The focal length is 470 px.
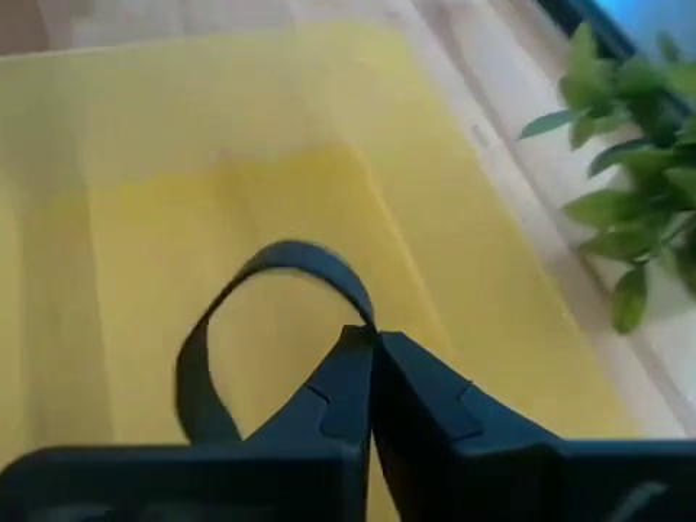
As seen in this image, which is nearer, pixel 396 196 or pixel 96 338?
pixel 96 338

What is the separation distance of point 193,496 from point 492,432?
0.130ft

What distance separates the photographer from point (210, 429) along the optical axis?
0.572 ft

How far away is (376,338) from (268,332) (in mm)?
106

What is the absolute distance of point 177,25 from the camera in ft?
0.945

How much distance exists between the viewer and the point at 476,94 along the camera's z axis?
292 mm

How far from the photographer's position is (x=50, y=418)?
16.9cm

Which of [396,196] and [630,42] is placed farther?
[630,42]

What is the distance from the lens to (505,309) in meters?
0.217

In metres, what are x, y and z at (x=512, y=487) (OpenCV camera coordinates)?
(0.015, 0.021, 0.043)

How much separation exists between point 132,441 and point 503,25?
1.121ft

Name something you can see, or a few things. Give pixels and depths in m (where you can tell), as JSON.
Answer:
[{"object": "black rubber band", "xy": [241, 319]}, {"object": "unlabelled bin", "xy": [36, 173], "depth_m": 0.208}]

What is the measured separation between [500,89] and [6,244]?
0.283m

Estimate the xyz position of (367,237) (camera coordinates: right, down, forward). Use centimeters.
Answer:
(0.9, -1.2, 22.7)

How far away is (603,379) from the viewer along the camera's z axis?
205mm

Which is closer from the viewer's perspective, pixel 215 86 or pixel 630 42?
pixel 215 86

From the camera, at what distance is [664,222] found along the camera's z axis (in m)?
0.150

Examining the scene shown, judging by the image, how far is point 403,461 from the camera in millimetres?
79
